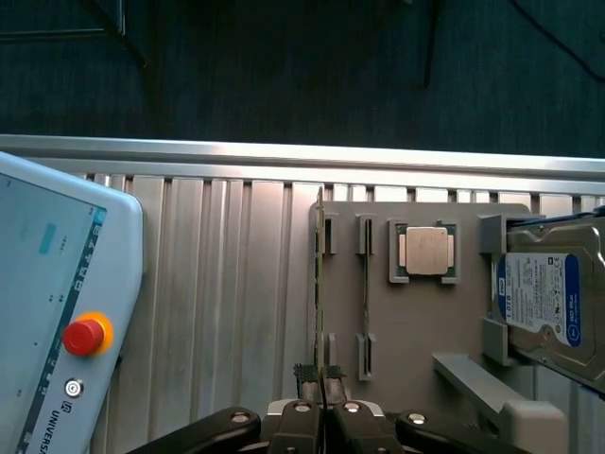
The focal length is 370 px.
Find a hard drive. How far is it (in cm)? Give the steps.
Location: (549, 274)
Opposite edges: (548, 219), (548, 367)
Apparent span = 367 − 219 = 148 px
Physical span ≈ 10.4 cm
Distance from the camera = focal length × physical span / apparent span = 370 × 10.4 / 148 = 26.0 cm
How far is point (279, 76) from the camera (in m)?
1.231
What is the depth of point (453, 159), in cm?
36.2
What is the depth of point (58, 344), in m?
0.327
